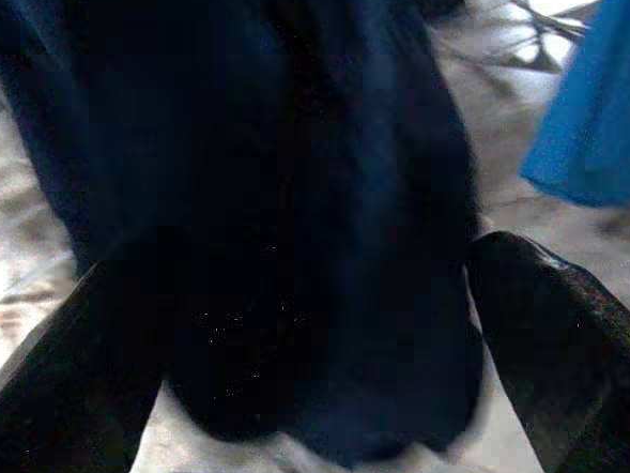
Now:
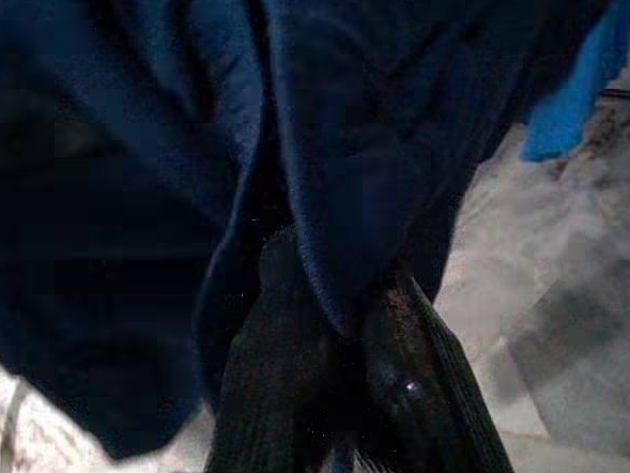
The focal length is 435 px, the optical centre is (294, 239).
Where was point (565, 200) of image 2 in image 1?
[610, 259]
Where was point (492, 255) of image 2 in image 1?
hidden
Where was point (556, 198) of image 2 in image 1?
[601, 256]
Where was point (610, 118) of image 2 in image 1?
out of view
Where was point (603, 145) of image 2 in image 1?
out of view
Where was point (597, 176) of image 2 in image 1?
out of view
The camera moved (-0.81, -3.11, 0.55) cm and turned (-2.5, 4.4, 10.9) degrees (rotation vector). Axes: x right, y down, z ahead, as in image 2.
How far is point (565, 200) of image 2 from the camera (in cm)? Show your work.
Same point in image 1: (610, 259)
Lens distortion: small
Without the rotation = (610, 259) rotated by (2.5, -4.4, -10.9) degrees = (559, 185)
Parallax in y = 185 − 200 = -15 px
Pixels from centre = 185 − 239 = -54 px
Depth = (focal length × move down − pixels from centre × move ahead) / parallax = (435 × (-3.11) − (-54) × 0.55) / (-15) = (-1352.85 − (-29.7)) / (-15) = -1323.15 / (-15) = 88.2 cm
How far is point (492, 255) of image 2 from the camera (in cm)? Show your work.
Same point in image 1: hidden, so can't triangulate
Depth ≈ 84.4 cm
